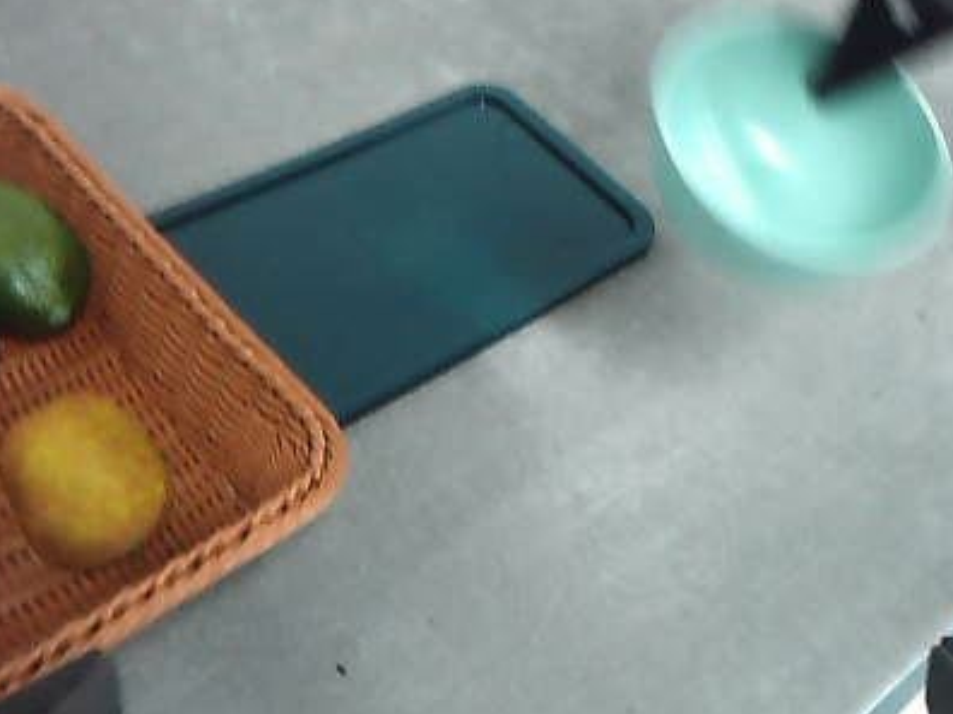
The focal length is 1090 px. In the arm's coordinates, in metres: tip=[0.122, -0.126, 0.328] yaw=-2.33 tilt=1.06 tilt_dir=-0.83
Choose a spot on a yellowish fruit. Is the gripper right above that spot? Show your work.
Yellowish fruit: at (85, 474)
Going straight down, the gripper lands: below the image
Offset right in the image ≈ -0.141 m
Offset up in the image ≈ 0.196 m
Image right, in the arm's axes = (cos(yaw), sin(yaw)) = (cos(-2.33), sin(-2.33)) = (-0.688, -0.725)
Image up, in the arm's axes = (-sin(yaw), cos(yaw)) = (0.725, -0.688)
Move = offset right × image right + offset up × image up = -0.141 × (-0.688, -0.725) + 0.196 × (0.725, -0.688) = (0.239, -0.033) m
New position = tip + move = (0.122, -0.126) + (0.239, -0.033) = (0.361, -0.159) m
Length of the move = √(0.239² + (-0.033)²) = 0.241 m
Lined up (within 0.02 m)? 0.241 ≥ 0.02, so no
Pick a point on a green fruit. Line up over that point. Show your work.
Green fruit: at (8, 256)
Going straight down, the gripper lands: below the image
Offset right in the image ≈ -0.196 m
Offset up in the image ≈ 0.301 m
Image right, in the arm's axes = (cos(yaw), sin(yaw)) = (cos(-2.33), sin(-2.33)) = (-0.688, -0.725)
Image up, in the arm's axes = (-sin(yaw), cos(yaw)) = (0.725, -0.688)
Move = offset right × image right + offset up × image up = -0.196 × (-0.688, -0.725) + 0.301 × (0.725, -0.688) = (0.353, -0.065) m
New position = tip + move = (0.122, -0.126) + (0.353, -0.065) = (0.475, -0.191) m
Length of the move = √(0.353² + (-0.065)²) = 0.359 m
Lined up to begin with (within 0.02 m)? 0.359 ≥ 0.02, so no
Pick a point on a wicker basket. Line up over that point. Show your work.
Wicker basket: at (304, 465)
Going straight down, the gripper lands: below the image
Offset right in the image ≈ -0.060 m
Offset up in the image ≈ 0.212 m
Image right, in the arm's axes = (cos(yaw), sin(yaw)) = (cos(-2.33), sin(-2.33)) = (-0.688, -0.725)
Image up, in the arm's axes = (-sin(yaw), cos(yaw)) = (0.725, -0.688)
Move = offset right × image right + offset up × image up = -0.060 × (-0.688, -0.725) + 0.212 × (0.725, -0.688) = (0.195, -0.102) m
New position = tip + move = (0.122, -0.126) + (0.195, -0.102) = (0.317, -0.228) m
Length of the move = √(0.195² + (-0.102)²) = 0.220 m
Lined up to begin with (within 0.02 m)? 0.220 ≥ 0.02, so no
